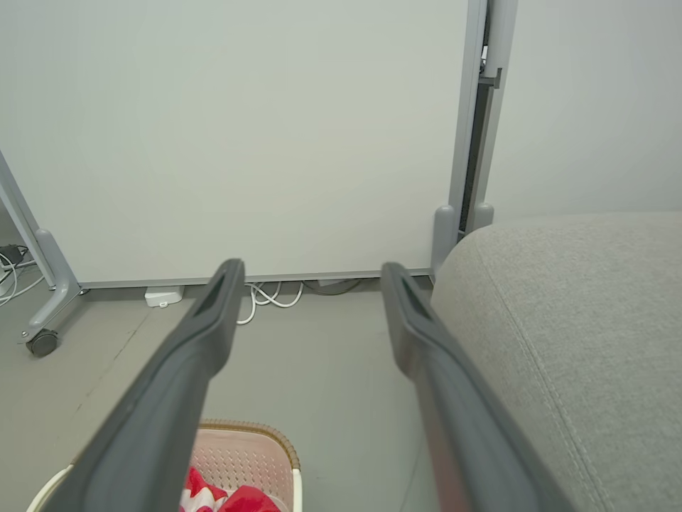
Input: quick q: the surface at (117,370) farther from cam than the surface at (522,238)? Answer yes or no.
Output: yes
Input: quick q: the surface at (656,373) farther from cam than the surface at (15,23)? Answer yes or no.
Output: no
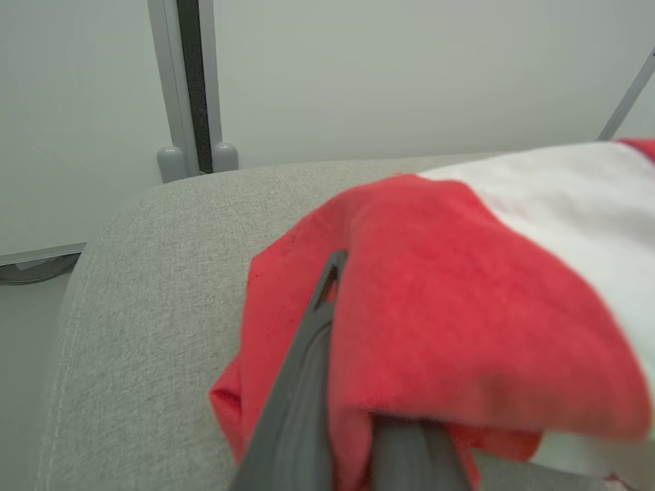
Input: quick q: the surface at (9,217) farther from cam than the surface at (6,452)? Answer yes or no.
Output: yes
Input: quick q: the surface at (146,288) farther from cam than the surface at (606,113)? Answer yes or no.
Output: no
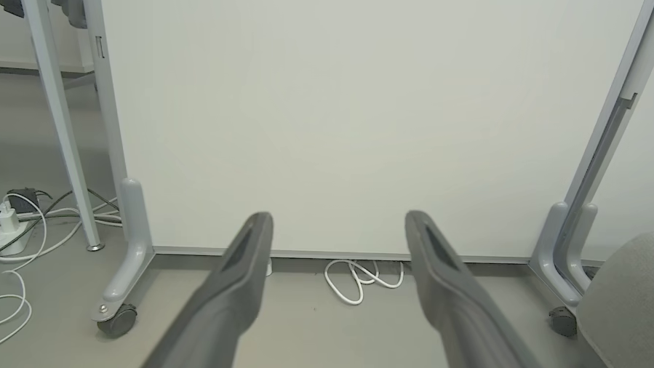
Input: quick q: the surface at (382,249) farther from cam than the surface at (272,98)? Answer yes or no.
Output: yes
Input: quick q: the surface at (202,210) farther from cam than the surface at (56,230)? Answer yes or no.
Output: no
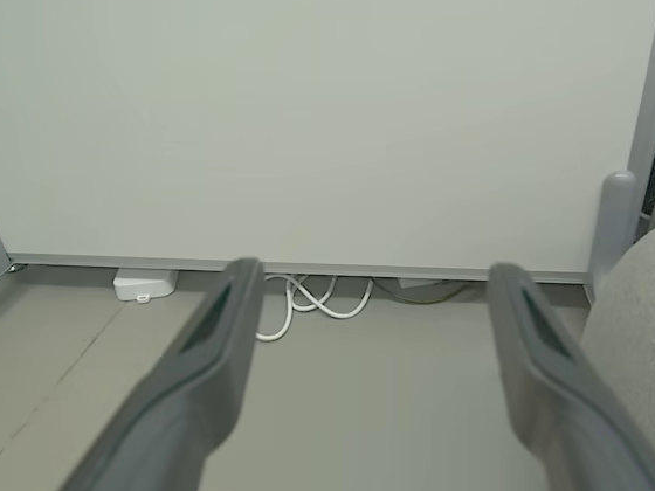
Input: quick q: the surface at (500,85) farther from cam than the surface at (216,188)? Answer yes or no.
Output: no
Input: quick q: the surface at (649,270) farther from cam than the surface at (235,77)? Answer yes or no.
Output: no
